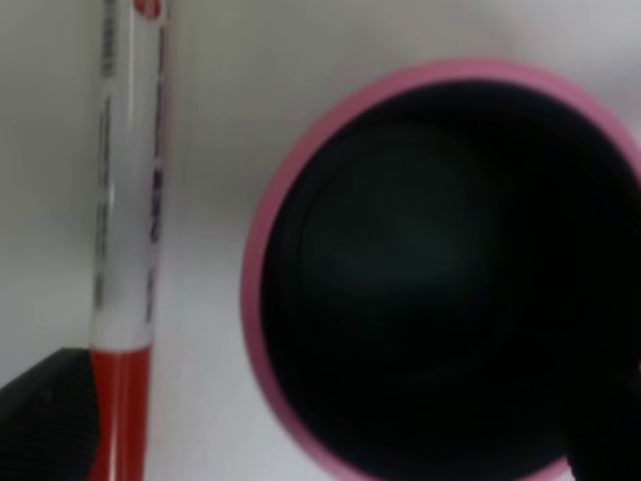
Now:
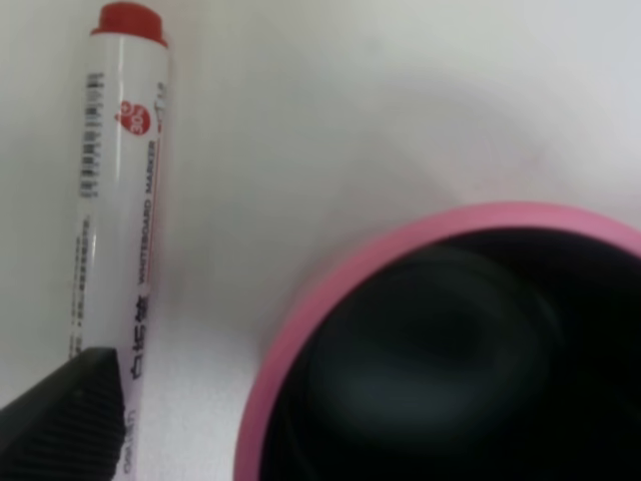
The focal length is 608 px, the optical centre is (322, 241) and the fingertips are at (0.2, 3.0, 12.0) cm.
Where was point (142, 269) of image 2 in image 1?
[157, 144]
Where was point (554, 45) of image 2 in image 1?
out of view
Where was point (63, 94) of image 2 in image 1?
out of view
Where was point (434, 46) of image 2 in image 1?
out of view
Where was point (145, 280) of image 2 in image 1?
[160, 155]
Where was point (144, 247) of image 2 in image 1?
[158, 125]
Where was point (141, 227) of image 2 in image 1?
[155, 106]
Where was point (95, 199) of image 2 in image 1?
[115, 79]
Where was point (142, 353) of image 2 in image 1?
[159, 219]
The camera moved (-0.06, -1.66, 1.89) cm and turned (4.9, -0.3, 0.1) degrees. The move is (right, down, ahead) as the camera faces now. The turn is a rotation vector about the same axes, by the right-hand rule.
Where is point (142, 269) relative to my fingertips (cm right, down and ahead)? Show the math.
Match in image 1: (157, 144)
Lens distortion: small
With the camera's turn undone = (157, 144) rotated by (-4.9, 0.3, -0.1) degrees = (162, 197)
Shift in y = 197 - 269 = -72 px
Pixels from centre = 197 - 241 = -44 px
Depth = (focal length * move down - pixels from centre * move ahead) / shift = (608 * (-1.66) - (-44) * 1.89) / (-72) = (-1009.28 - (-83.16)) / (-72) = -926.12 / (-72) = 12.9 cm
Right of the camera = (x - centre x) * depth / focal length = (142 - 322) * 12.9 / 608 = -3.8 cm
Down from the camera = (y - centre y) * depth / focal length = (269 - 241) * 12.9 / 608 = 0.6 cm
From the fingertips = (right, down, depth) - fingertips = (-3.8, 0.6, 12.9) - (0.2, 3.0, 12.0) = (-4.0, -2.4, 0.9) cm
If I closed now, would that point be between the fingertips? no
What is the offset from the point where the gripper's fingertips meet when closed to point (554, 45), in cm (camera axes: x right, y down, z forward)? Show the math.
Match in image 1: out of view, so can't triangulate
Depth by eye: about 14.9 cm
Right of the camera = (x - centre x) * depth / focal length = (554 - 322) * 14.9 / 608 = 5.7 cm
Down from the camera = (y - centre y) * depth / focal length = (45 - 241) * 14.9 / 608 = -4.8 cm
From the fingertips = (right, down, depth) - fingertips = (5.7, -4.8, 14.9) - (0.2, 3.0, 12.0) = (5.5, -7.8, 2.9) cm
If I closed now, would that point be between the fingertips? no
